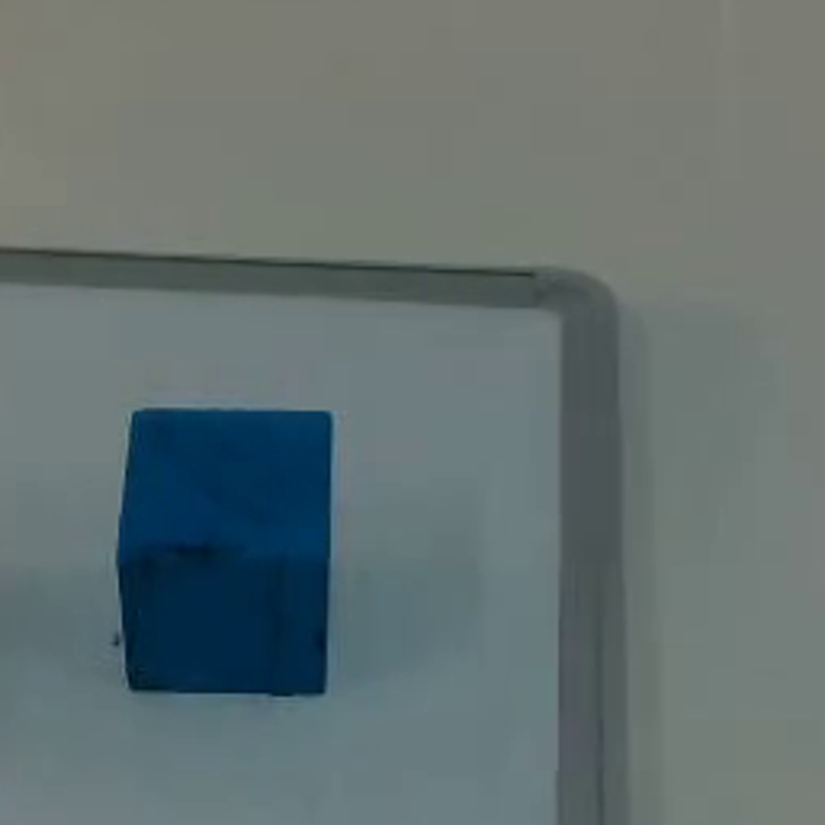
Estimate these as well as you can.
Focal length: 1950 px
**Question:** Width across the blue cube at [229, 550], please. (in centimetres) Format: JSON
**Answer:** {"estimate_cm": 4.8}

